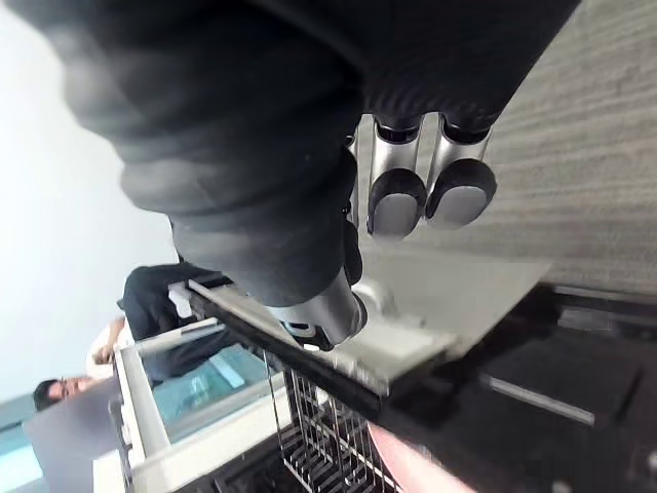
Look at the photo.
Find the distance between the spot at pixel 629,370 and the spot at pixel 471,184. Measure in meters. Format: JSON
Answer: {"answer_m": 0.140}
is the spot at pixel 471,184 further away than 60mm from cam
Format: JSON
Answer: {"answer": true}
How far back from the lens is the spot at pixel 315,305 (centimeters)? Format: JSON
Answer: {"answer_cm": 8.8}
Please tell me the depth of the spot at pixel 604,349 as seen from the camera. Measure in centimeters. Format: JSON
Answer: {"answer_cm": 17.8}
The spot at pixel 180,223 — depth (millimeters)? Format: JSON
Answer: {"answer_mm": 68}
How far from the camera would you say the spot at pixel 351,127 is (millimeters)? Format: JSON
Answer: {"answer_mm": 70}
